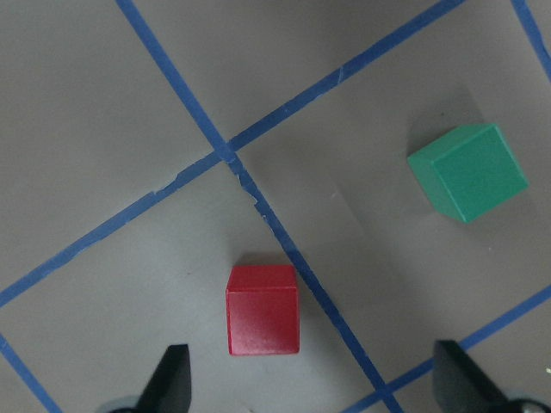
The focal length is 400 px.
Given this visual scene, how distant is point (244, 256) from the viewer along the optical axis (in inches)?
12.46

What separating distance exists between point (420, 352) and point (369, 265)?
0.289 feet

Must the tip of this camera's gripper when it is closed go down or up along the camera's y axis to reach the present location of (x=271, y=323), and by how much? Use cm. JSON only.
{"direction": "down", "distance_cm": 2.2}

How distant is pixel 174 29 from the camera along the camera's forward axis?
0.942 feet

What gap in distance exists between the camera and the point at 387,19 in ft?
0.950

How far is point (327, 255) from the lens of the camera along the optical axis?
31.8 centimetres

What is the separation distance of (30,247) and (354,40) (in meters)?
0.292

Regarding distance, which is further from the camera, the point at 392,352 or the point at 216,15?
the point at 392,352

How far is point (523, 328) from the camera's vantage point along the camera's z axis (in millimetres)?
331

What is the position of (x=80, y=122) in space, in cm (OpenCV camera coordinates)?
(-14.6, -6.4, 29.6)

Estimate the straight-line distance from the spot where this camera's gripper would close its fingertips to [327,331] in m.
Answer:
0.176

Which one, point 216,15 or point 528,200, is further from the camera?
point 528,200

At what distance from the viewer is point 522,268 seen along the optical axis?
1.059ft

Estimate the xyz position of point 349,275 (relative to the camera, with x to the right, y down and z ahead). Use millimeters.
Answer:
(57, 54, 321)

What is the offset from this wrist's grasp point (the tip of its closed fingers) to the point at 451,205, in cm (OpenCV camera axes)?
(10.5, -5.9, 10.9)

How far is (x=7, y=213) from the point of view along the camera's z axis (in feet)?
1.004

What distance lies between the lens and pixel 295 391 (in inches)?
13.24

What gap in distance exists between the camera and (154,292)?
32.0 cm

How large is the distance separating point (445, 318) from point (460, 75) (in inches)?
7.59

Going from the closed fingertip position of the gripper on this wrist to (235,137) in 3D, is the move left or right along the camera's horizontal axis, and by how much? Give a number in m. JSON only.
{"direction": "left", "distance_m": 0.044}

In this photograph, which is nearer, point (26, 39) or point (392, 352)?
point (26, 39)

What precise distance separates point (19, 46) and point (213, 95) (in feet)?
0.470

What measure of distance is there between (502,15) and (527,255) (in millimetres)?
186

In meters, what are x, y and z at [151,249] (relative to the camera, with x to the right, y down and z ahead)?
(-0.099, 0.032, 0.313)

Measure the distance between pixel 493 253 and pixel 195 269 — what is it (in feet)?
0.786
